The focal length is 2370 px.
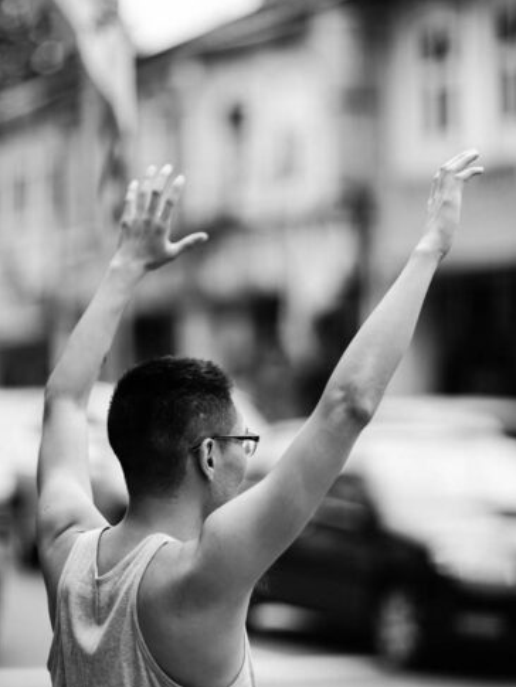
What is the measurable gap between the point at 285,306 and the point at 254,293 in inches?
60.2

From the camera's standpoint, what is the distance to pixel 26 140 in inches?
2111

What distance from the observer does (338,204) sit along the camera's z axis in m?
37.5

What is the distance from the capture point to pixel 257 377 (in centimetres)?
3934

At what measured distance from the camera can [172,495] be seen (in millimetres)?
4018

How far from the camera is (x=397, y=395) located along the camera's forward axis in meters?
36.7

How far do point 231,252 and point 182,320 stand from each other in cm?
287

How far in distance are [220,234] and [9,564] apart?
512 inches

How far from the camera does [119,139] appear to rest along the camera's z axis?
8232mm

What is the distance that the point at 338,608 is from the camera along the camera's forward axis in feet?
60.2

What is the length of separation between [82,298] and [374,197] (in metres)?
14.2

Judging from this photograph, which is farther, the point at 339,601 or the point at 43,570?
the point at 339,601

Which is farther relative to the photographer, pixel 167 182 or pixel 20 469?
pixel 20 469

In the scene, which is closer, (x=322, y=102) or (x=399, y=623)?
(x=399, y=623)

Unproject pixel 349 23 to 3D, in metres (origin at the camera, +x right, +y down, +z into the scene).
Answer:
(1.40, -4.92, 36.43)

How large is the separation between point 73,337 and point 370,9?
3214 cm

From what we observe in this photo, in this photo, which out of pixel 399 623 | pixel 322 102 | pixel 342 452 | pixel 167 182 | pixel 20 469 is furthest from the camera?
pixel 322 102

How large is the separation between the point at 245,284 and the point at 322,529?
74.1 ft

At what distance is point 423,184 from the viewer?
35.6 m

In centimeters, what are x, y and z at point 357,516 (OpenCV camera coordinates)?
(77, 133, 1824)

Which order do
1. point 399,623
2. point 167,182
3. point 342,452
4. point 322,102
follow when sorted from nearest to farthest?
1. point 342,452
2. point 167,182
3. point 399,623
4. point 322,102

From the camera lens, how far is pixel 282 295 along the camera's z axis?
3991 centimetres

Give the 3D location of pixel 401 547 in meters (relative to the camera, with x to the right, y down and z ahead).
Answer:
(1.05, 1.49, 17.33)
